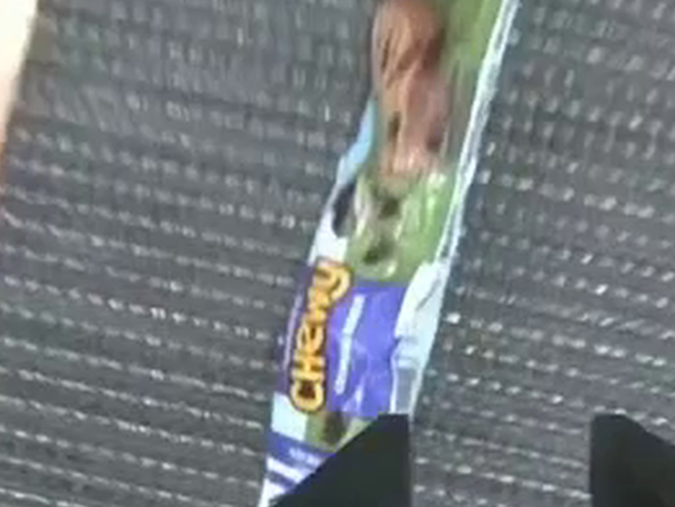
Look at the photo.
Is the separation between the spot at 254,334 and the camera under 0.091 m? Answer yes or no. no
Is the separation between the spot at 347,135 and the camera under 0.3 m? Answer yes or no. yes
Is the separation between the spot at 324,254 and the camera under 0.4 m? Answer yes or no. yes
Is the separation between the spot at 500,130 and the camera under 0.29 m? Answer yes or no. yes
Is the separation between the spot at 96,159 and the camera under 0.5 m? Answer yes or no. yes
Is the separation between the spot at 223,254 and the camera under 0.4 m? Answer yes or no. yes
